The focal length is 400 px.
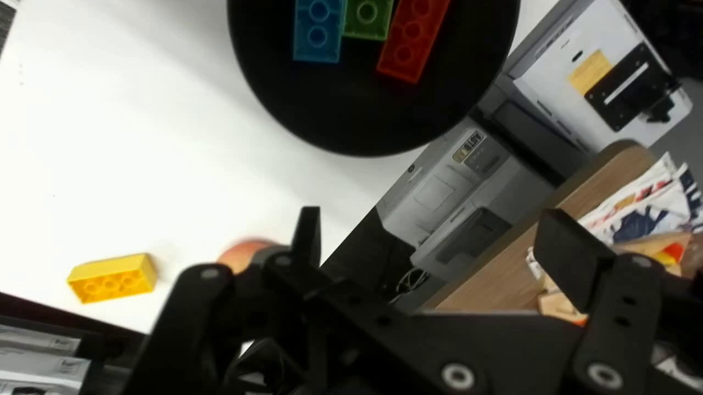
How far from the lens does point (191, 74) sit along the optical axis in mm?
296

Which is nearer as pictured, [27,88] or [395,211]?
[27,88]

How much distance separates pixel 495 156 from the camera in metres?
1.046

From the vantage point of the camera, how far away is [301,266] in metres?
0.112

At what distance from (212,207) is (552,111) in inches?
30.47

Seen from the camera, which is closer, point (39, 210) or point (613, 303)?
point (613, 303)

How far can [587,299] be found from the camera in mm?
126

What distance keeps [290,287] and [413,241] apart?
3.595 feet

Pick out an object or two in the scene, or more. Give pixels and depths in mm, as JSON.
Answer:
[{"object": "red block", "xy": [413, 39], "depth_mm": 280}, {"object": "blue block", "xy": [317, 34], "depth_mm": 262}, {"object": "green block", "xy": [367, 19], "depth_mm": 272}]

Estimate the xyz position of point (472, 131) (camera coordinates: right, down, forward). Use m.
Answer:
(0.301, -0.170, 1.010)

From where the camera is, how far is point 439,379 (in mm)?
67

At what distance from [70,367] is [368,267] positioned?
0.943 m

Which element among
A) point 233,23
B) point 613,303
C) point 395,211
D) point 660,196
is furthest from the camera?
point 395,211

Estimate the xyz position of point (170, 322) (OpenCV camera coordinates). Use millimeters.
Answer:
(-40, 27, 88)

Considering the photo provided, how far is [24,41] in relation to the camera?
269mm

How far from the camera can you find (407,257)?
4.960 feet

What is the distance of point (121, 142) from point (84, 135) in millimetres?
25

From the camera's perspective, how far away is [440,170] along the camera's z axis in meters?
1.054
